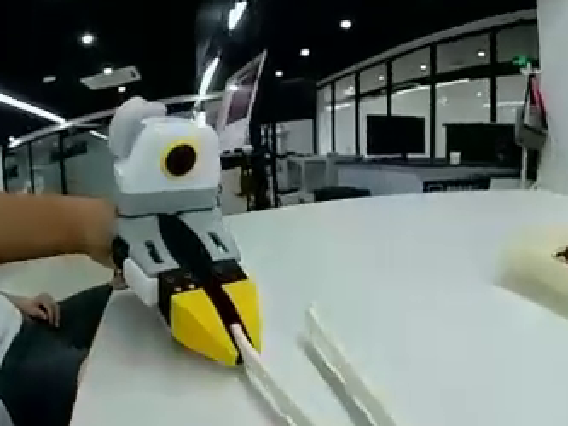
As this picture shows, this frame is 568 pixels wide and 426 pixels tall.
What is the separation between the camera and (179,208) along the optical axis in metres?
0.262

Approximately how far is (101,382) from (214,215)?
14.4 cm

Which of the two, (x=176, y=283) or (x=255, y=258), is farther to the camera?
(x=255, y=258)

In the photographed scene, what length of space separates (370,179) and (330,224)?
2.243 metres

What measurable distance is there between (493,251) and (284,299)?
24.2 centimetres

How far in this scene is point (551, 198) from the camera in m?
0.790

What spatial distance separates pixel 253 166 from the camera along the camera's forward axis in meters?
1.015

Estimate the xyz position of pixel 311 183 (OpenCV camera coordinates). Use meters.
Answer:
(0.365, -0.412, 4.991)

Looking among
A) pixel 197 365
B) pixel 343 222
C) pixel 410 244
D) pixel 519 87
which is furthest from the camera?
pixel 519 87

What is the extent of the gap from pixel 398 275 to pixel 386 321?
0.091 m

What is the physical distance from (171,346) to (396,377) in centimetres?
14.6

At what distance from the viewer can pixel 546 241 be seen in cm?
30.6

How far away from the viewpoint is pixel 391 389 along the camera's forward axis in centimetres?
15.0

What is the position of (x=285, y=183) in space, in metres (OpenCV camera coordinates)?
(0.015, -0.425, 5.159)

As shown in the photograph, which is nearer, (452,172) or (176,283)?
(176,283)

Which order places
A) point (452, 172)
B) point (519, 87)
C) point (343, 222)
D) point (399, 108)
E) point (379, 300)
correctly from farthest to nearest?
point (399, 108) → point (519, 87) → point (452, 172) → point (343, 222) → point (379, 300)

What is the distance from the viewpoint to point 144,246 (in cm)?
22.7

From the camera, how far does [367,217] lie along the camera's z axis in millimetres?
570

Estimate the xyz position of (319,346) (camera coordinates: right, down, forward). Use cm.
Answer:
(1.9, 7.6, 19.4)

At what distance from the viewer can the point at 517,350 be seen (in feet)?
0.531

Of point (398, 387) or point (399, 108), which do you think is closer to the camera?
point (398, 387)

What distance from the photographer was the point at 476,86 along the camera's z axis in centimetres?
349.4

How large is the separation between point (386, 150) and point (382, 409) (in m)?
2.905
